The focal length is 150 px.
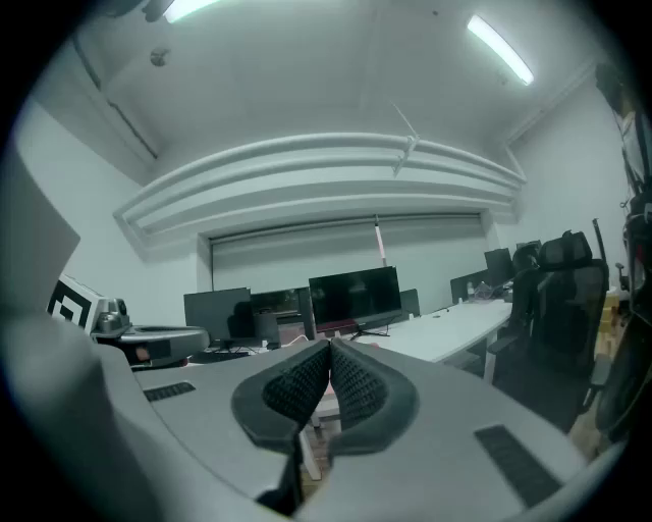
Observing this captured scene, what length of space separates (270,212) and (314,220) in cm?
43.2

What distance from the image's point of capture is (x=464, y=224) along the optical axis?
66.38 inches

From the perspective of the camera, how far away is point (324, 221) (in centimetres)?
153.1

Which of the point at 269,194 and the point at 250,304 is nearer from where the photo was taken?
the point at 250,304

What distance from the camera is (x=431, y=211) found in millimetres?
1612

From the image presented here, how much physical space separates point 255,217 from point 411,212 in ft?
5.432

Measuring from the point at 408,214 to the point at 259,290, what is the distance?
70.74 inches

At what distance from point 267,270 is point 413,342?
4.385ft

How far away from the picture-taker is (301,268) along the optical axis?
1474 mm

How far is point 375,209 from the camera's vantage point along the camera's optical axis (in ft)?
4.804

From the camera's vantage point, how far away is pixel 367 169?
4.417 ft

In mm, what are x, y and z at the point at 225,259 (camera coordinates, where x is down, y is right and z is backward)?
(-36, -1069, -1453)

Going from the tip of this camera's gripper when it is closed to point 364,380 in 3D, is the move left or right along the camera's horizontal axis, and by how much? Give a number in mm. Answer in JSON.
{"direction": "right", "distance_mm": 25}

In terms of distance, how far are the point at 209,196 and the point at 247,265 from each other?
2.566ft

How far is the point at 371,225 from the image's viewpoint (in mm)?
1598

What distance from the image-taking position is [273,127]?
3.117 feet

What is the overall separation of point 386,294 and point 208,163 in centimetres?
155.5

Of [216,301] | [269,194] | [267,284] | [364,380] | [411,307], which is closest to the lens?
[364,380]

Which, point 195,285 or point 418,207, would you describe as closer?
point 195,285

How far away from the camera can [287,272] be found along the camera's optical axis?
4.789ft

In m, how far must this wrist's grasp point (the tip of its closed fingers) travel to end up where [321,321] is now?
0.941

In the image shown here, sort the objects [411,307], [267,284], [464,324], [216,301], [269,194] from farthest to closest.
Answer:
[267,284] > [269,194] > [411,307] > [216,301] > [464,324]

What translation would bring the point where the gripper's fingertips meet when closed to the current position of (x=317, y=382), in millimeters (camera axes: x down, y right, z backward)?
(24, 0, 21)

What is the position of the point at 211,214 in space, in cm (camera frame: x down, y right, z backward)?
(-49.2, -118.2, -132.1)

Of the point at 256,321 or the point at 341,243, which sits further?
the point at 341,243

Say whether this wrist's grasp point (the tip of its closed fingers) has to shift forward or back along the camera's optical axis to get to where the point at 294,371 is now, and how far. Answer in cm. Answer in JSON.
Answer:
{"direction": "back", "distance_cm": 4.0}

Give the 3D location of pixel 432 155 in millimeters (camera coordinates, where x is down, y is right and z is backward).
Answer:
(-1094, 1068, -1206)
